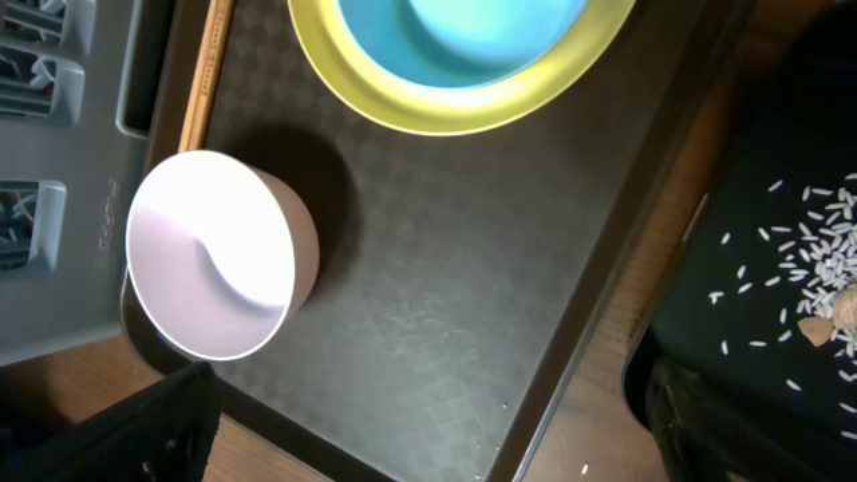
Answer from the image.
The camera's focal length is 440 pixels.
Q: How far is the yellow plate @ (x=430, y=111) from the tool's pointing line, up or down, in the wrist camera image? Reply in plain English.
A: Move 1.4 inches up.
